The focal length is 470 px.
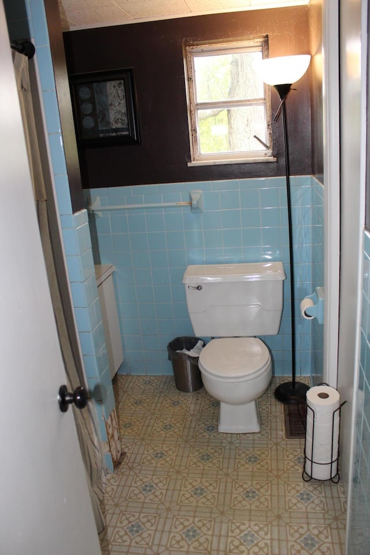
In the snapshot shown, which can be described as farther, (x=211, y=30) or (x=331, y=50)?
(x=211, y=30)

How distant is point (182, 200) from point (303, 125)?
813 millimetres

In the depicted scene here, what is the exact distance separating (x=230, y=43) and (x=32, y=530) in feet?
8.29

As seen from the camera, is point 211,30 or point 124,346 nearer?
point 211,30

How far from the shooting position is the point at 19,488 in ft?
3.20

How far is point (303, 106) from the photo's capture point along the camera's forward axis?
2633 mm

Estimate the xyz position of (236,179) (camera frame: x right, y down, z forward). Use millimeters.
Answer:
(306, -579, 2803)

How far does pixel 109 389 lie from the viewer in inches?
92.0

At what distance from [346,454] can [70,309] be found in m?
1.34

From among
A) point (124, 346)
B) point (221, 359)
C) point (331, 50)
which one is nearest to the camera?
point (331, 50)

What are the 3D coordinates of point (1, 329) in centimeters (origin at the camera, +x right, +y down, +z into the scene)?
(-36, 10, 93)

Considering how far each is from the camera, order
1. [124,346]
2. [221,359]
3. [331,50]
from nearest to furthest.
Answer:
[331,50] < [221,359] < [124,346]

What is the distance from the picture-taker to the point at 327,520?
78.7 inches

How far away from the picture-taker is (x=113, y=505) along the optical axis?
7.16 ft

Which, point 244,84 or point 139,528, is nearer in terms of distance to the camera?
point 139,528

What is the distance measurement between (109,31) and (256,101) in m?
0.92

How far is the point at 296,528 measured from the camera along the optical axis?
1975 mm

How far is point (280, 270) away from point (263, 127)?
842 millimetres

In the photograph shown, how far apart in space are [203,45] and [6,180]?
206cm

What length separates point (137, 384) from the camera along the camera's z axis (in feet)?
10.4

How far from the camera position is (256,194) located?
2.81m

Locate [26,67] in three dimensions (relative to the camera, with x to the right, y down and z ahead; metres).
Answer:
(-0.59, -0.78, 1.76)

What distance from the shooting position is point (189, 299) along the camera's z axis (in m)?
2.79
